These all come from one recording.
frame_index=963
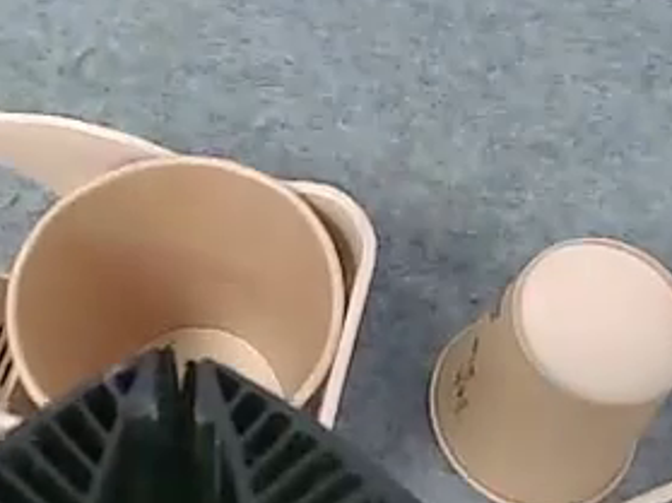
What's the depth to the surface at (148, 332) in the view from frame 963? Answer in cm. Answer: 30.4
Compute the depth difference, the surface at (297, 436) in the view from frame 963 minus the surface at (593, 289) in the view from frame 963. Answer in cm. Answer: -21.1
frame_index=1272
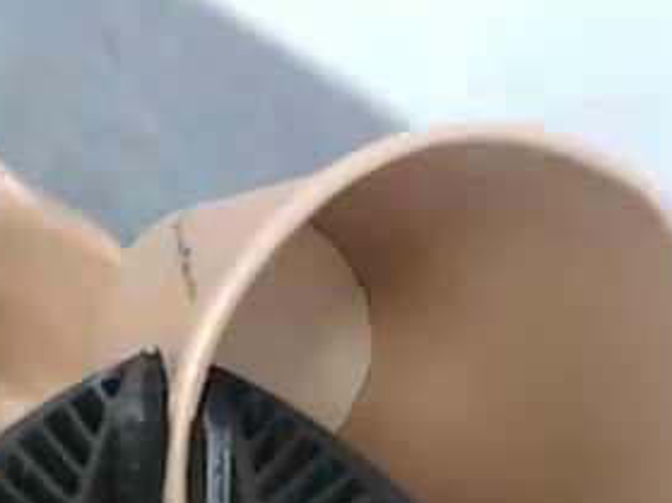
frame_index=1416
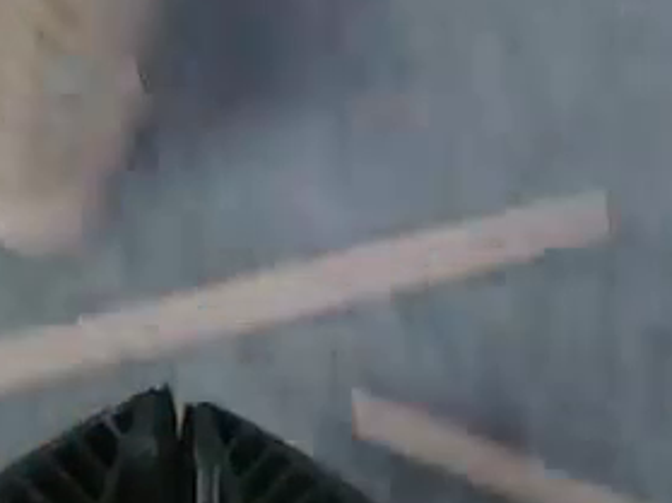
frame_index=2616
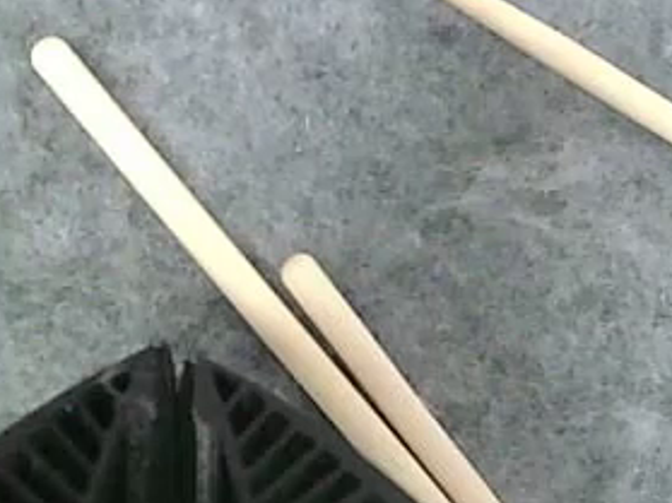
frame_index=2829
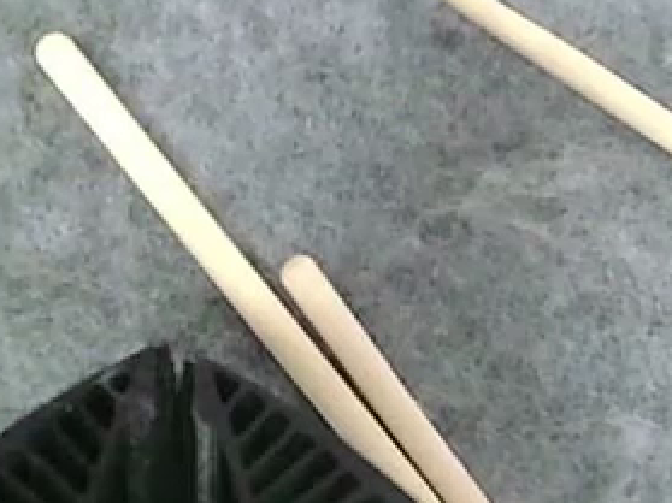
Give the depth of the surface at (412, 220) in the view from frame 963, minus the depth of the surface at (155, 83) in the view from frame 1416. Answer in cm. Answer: 12.6
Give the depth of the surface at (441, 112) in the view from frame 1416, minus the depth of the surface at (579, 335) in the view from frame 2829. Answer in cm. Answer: 14.9
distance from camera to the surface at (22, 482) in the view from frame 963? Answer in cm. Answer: 10.8
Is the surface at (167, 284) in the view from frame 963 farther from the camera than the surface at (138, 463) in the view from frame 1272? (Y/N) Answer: Y.
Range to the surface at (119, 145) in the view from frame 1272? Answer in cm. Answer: 44.2
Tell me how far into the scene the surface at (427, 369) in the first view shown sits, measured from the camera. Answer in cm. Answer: 40.3
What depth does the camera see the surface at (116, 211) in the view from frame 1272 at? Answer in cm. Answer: 42.9
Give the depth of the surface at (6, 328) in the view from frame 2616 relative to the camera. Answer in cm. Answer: 14.2
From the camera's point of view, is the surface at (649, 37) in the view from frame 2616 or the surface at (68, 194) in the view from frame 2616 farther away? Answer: surface at (649, 37) in the view from frame 2616
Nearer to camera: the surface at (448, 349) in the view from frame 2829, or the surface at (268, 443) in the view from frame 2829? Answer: surface at (268, 443) in the view from frame 2829
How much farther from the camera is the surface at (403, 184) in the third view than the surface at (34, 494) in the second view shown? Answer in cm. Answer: 20.9
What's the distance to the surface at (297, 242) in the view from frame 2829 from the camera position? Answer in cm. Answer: 16.1
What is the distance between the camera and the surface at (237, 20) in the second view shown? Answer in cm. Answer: 49.9
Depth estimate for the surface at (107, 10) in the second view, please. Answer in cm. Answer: 47.1
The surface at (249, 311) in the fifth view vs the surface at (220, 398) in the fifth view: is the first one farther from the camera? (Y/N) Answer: Y.
